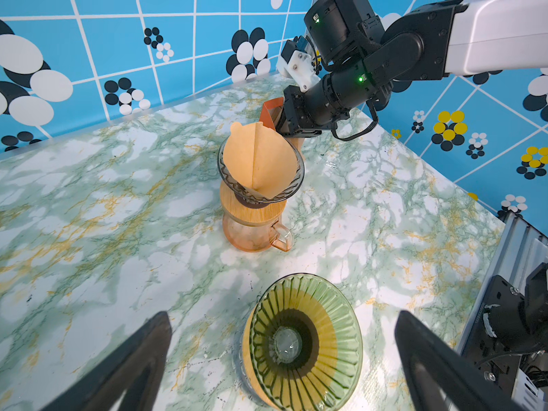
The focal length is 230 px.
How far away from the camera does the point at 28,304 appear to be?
12.44 inches

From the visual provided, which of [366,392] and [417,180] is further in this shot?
[417,180]

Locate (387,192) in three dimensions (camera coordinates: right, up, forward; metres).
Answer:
(0.263, 0.028, 0.521)

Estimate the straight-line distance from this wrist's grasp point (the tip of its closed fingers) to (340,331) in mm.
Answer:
156

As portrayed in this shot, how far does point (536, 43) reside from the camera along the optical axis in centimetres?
16.9

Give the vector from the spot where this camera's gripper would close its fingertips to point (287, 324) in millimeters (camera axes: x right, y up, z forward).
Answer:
(14, -77, 164)

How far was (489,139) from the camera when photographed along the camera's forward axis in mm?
525

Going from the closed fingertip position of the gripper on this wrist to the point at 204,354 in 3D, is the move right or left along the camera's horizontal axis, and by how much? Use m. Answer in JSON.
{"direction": "left", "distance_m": 0.093}

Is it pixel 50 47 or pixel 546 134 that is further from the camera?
pixel 546 134

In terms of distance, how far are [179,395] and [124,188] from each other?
311 mm

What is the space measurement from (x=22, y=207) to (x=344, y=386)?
0.50 metres

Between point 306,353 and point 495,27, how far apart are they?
0.33 meters

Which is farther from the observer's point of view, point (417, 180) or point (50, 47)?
point (417, 180)

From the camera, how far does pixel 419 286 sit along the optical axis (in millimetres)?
417

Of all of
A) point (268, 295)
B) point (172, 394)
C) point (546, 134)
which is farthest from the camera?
point (546, 134)

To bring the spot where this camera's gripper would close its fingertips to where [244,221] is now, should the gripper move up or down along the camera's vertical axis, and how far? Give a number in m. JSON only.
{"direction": "up", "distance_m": 0.026}

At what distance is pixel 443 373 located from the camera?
0.07 m

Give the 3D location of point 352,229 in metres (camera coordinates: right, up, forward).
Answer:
(0.157, -0.044, 0.456)

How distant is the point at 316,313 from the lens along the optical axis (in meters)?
0.25

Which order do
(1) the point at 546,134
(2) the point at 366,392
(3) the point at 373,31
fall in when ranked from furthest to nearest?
(1) the point at 546,134 → (2) the point at 366,392 → (3) the point at 373,31

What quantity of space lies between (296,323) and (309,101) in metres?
0.28

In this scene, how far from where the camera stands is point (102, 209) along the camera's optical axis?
39.3 centimetres

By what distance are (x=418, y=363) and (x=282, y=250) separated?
29.3 cm

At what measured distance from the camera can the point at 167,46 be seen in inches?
19.38

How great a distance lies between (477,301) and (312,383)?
15.53 inches

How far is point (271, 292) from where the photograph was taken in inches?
8.46

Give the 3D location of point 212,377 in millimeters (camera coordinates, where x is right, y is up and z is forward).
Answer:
(-77, -203, 310)
